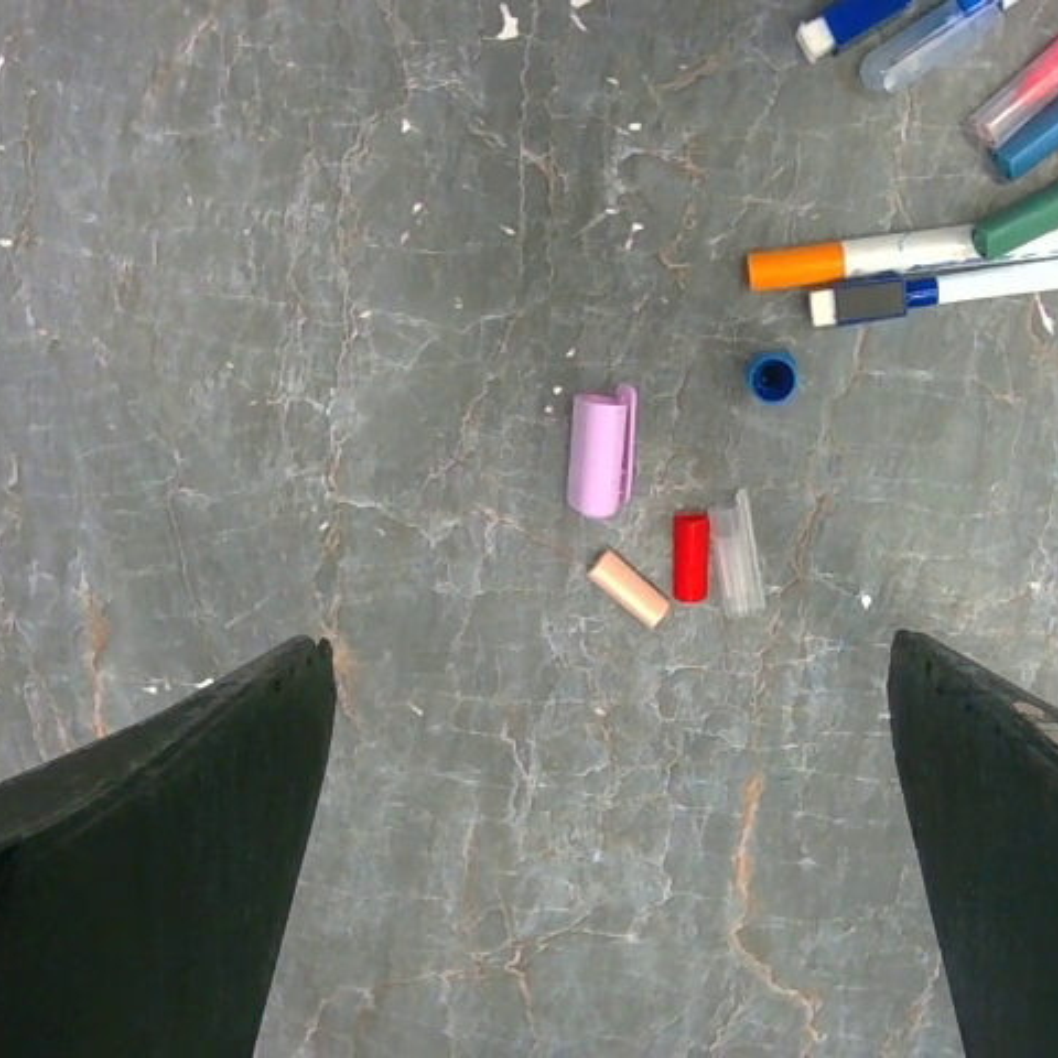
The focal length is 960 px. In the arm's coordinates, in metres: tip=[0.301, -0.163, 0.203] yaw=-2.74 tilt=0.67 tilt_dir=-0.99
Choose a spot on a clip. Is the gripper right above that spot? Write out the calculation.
Clip: at (602, 450)
Spot straight below the gripper: (688, 462)
Gap right in the image ~ -0.027 m
Gap up in the image ~ 0.006 m
Image right, in the arm's axes = (cos(yaw), sin(yaw)) = (cos(-2.74), sin(-2.74)) = (-0.920, -0.391)
Image up, in the arm's axes = (-sin(yaw), cos(yaw)) = (0.391, -0.920)
Move = gap right * image right + gap up * image up = -0.027 * (-0.920, -0.391) + 0.006 * (0.391, -0.920) = (0.027, 0.005) m
New position = tip + move = (0.301, -0.163) + (0.027, 0.005) = (0.328, -0.158) m
Distance to move = sqrt(0.027**2 + 0.005**2) = 0.027 m
Lined up (within 0.02 m)? 0.027 >= 0.02, so no
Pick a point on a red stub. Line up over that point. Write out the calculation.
Red stub: at (691, 556)
Spot straight below the gripper: (688, 462)
Gap right in the image ~ 0.002 m
Gap up in the image ~ -0.032 m
Image right, in the arm's axes = (cos(yaw), sin(yaw)) = (cos(-2.74), sin(-2.74)) = (-0.920, -0.391)
Image up, in the arm's axes = (-sin(yaw), cos(yaw)) = (0.391, -0.920)
Move = gap right * image right + gap up * image up = 0.002 * (-0.920, -0.391) + (-0.032) * (0.391, -0.920) = (-0.014, 0.029) m
New position = tip + move = (0.301, -0.163) + (-0.014, 0.029) = (0.287, -0.134) m
Distance to move = sqrt((-0.014)**2 + 0.029**2) = 0.032 m
Lined up to begin with (within 0.02 m)? 0.032 >= 0.02, so no
